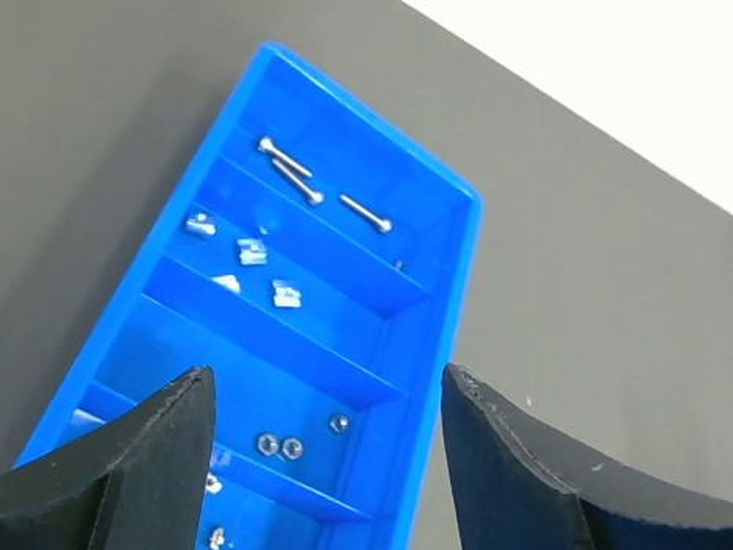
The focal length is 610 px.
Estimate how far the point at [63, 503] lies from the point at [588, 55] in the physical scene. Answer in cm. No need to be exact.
roughly 76 cm
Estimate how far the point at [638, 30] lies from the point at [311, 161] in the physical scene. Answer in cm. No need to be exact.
roughly 43 cm
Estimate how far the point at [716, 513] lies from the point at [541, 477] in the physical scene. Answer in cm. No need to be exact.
roughly 2 cm
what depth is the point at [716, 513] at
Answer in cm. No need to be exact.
Close to 6 cm.
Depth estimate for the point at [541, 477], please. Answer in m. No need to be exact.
The point at [541, 477] sits about 0.08 m away.
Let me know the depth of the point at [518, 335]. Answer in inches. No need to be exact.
Depth: 23 in.
